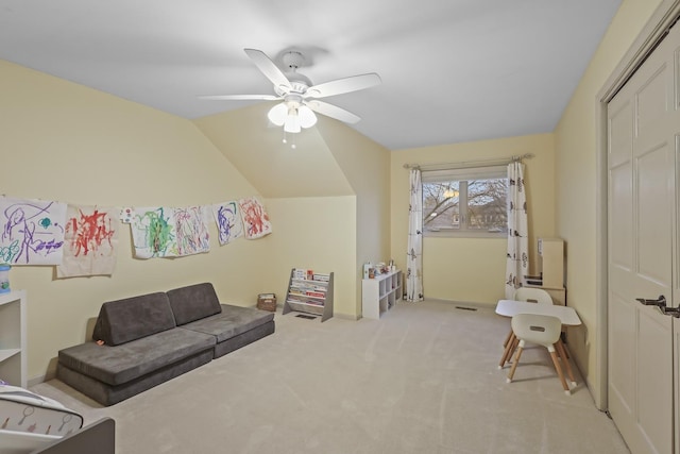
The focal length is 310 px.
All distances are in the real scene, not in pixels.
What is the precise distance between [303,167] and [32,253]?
2.70 meters

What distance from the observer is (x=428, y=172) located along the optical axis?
5.08m

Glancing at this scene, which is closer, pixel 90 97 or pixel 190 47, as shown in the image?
pixel 190 47

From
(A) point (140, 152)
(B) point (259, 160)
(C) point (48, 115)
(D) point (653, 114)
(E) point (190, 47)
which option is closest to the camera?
(D) point (653, 114)

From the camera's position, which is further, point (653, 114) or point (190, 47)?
point (190, 47)

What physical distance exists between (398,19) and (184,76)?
1.78m

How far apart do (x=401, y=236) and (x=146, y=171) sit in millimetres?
3765

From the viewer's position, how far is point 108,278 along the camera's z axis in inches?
119

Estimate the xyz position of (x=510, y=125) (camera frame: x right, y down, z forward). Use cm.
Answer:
(216, -128, 396)

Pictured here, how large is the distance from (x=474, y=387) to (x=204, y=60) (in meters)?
3.24

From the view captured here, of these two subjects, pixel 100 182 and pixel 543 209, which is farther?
pixel 543 209

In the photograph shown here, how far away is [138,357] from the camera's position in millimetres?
2455

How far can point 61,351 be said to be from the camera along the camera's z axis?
259 cm

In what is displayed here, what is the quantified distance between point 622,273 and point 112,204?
412cm

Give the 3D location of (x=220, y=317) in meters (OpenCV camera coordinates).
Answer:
(-1.34, 1.01, 3.52)

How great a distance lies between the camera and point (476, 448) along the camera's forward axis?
181 cm

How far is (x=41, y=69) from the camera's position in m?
2.51

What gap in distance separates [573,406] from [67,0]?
13.2ft

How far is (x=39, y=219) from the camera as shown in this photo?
2.55m

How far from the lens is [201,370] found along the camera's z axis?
2783mm

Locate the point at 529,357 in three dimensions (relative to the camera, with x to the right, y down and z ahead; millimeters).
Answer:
(1810, 1247, 2986)

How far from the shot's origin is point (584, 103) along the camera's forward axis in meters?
2.59

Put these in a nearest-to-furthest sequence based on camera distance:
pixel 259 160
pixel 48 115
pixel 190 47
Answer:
pixel 190 47
pixel 48 115
pixel 259 160
